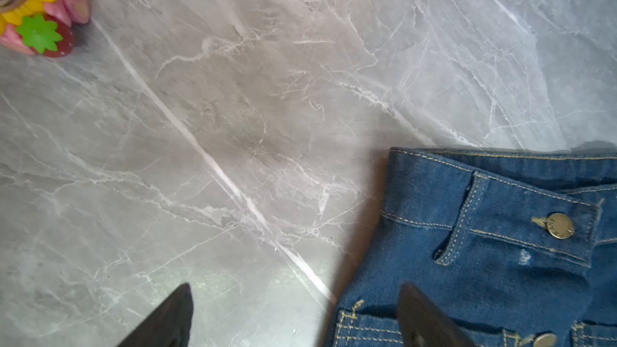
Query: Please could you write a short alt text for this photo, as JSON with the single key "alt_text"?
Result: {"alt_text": "A blue denim garment with metal buttons on a grey marble-patterned surface, with part of a colourful pink object in the top left corner."}
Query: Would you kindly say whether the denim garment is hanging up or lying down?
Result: Lying down
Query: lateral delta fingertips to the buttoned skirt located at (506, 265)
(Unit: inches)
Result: Right by 6in
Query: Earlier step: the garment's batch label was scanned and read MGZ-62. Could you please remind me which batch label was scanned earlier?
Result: MGZ-62
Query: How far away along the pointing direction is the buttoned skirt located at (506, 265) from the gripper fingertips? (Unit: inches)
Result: 2in
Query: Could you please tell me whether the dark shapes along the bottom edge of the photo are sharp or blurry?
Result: Blurry
